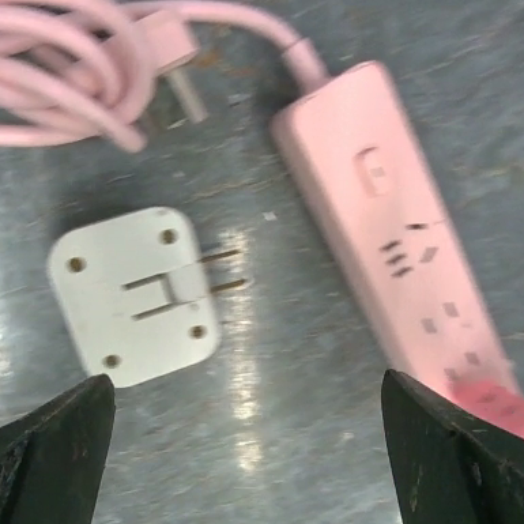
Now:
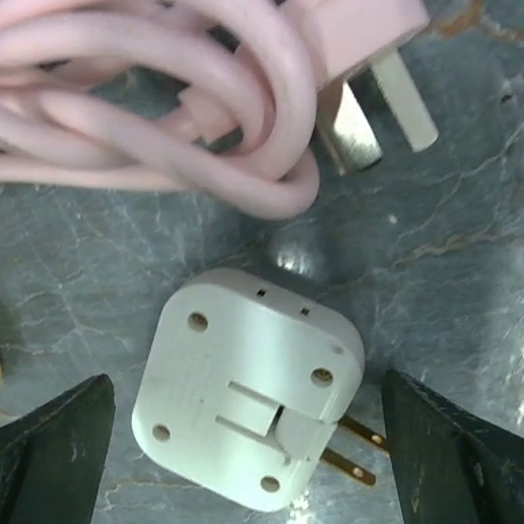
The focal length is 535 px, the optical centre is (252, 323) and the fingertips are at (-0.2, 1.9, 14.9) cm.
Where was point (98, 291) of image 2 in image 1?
out of view
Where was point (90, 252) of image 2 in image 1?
out of view
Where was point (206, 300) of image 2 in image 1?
[72, 245]
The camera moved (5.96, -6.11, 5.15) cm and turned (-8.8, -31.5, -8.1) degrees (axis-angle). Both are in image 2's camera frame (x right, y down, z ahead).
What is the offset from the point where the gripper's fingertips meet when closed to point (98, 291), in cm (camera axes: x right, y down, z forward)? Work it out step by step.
Same point in image 1: out of view, so can't triangulate
Depth by eye ≈ 16.6 cm
Right of the camera = (x - centre x) × depth / focal length = (98 - 252) × 16.6 / 535 = -4.8 cm
Down from the camera = (y - centre y) × depth / focal length = (291 - 323) × 16.6 / 535 = -1.0 cm
Offset = (right, down, depth) - fingertips = (-4.8, -1.0, 16.6) - (-0.2, 1.9, 14.9) = (-4.6, -2.9, 1.7) cm
Would the fingertips close on that exact spot? no
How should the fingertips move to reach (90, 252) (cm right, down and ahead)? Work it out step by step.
Same point in image 1: out of view, so can't triangulate
Depth by eye ≈ 16.1 cm
Right of the camera = (x - centre x) × depth / focal length = (90 - 252) × 16.1 / 535 = -4.9 cm
Down from the camera = (y - centre y) × depth / focal length = (252 - 323) × 16.1 / 535 = -2.1 cm
Offset = (right, down, depth) - fingertips = (-4.9, -2.1, 16.1) - (-0.2, 1.9, 14.9) = (-4.7, -4.0, 1.2) cm
Would the fingertips close on that exact spot? no
